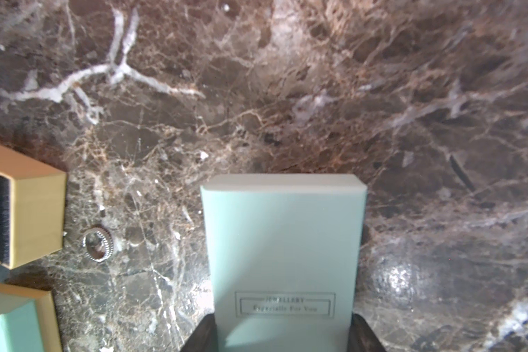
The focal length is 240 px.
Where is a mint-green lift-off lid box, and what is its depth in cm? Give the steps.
Location: (284, 223)
Opposite edges: (211, 281), (354, 283)
Size in pixels = √((354 − 211)² + (283 − 281)²) = 143 px
Physical size ≈ 4.9 cm
Distance = focal length × physical size ÷ size in pixels = 240 × 4.9 ÷ 143 = 8.2 cm
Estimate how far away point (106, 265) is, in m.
0.145
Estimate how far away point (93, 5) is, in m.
0.117
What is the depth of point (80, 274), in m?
0.151
